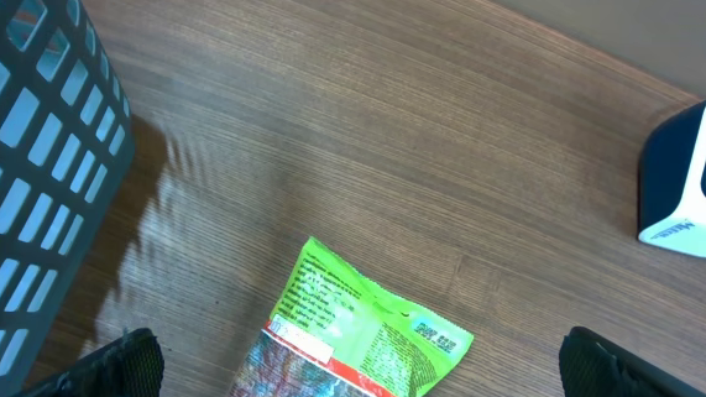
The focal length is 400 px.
Pixel (x=1, y=71) sits 0.169 m from the camera.
When pixel (x=502, y=52) and pixel (x=135, y=57) are compared by distance to the camera, the closer is pixel (x=135, y=57).
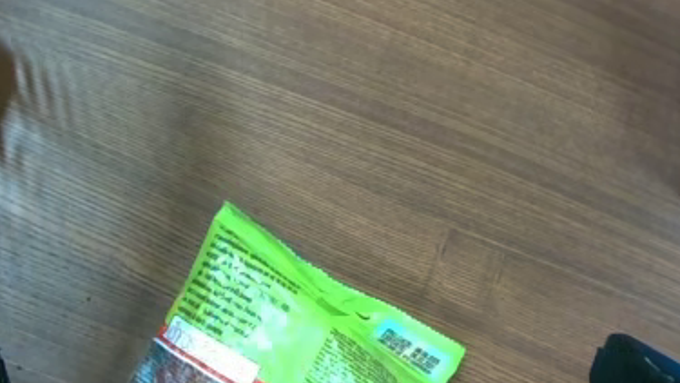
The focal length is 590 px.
Pixel (x=145, y=60) sits 0.338 m from the camera.
